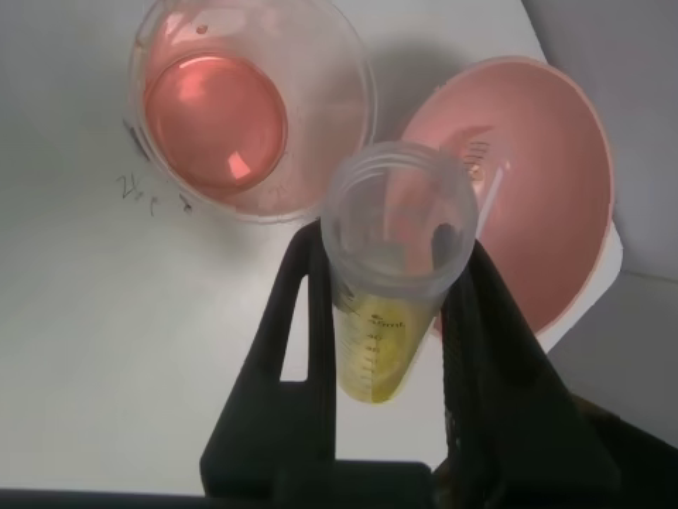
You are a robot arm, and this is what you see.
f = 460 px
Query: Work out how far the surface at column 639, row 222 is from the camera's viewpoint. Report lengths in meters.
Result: Roughly 0.355 meters.
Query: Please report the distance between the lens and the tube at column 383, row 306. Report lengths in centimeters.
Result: Roughly 10.0 centimeters.
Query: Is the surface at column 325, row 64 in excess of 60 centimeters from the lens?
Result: No.
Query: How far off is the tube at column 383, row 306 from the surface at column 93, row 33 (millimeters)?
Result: Roughly 205 millimeters.
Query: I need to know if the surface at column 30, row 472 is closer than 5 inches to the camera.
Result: No.
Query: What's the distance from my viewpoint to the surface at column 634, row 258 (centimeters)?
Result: Roughly 38.7 centimeters.
